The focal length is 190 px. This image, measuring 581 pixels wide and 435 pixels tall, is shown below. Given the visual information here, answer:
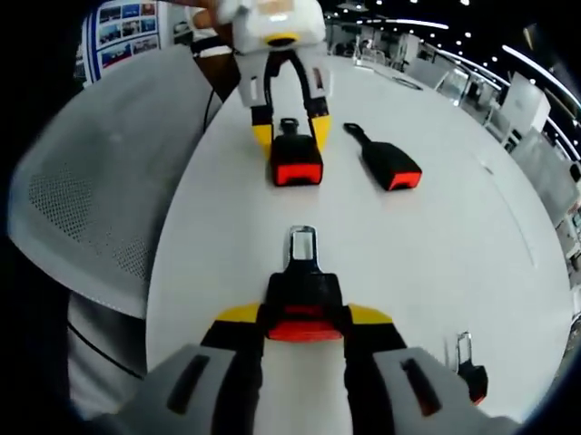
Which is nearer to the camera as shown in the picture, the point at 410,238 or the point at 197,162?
the point at 410,238

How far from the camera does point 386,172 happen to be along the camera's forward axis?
0.18m

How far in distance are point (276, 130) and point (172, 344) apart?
29.5 cm

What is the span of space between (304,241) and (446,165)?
29.1cm

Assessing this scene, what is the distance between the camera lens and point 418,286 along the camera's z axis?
136 mm

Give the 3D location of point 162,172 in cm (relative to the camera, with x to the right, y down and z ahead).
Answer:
(-17.6, -6.5, 20.2)

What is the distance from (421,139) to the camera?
0.29m

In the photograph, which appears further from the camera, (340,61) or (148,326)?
(340,61)

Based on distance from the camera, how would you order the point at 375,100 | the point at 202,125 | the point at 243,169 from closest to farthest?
the point at 243,169, the point at 202,125, the point at 375,100

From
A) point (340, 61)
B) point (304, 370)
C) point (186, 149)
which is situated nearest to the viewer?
point (304, 370)

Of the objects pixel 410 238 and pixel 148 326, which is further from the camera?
pixel 410 238

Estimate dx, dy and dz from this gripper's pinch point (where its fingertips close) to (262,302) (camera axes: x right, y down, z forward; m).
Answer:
(-0.029, -0.003, 0.005)

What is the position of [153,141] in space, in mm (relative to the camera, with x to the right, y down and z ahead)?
(-186, -104, 183)

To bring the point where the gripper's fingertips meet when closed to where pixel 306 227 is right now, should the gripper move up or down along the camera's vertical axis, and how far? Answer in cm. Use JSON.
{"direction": "up", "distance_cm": 5.7}

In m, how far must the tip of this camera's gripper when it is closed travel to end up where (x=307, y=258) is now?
0.04

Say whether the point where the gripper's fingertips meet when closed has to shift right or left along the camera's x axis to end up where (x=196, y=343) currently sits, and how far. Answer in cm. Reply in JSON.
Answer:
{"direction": "left", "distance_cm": 7.9}

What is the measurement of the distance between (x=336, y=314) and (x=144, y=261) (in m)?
0.18

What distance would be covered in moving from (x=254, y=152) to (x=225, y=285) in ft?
0.55

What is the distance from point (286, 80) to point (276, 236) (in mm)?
538

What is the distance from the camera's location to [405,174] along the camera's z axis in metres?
0.18

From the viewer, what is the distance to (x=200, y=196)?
0.617 ft

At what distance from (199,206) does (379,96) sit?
1.779 feet

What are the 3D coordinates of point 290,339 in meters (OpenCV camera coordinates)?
(-0.004, 0.073, 0.103)

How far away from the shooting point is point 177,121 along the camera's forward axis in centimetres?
23.0

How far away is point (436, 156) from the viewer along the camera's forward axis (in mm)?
259

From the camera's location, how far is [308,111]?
180 mm

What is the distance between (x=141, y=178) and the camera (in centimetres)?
16.2
